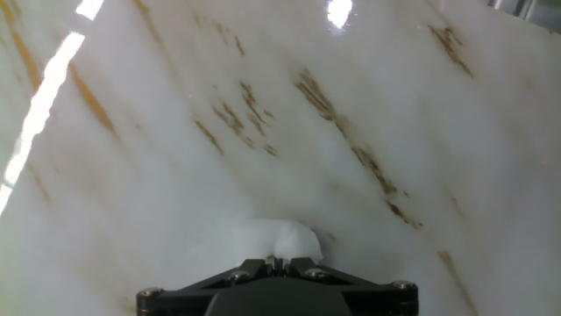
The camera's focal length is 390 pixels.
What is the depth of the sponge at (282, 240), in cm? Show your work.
True size ~ 5.5 cm
Edge pixels: (234, 241), (317, 240)
Size in pixels = sqrt((317 - 234)**2 + (241 - 240)**2) = 83 px
Depth = focal length * true size / size in pixels = 390 * 5.5 / 83 = 25.8 cm
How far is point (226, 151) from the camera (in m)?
0.263
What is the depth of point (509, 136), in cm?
26.8
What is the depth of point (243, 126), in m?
0.264
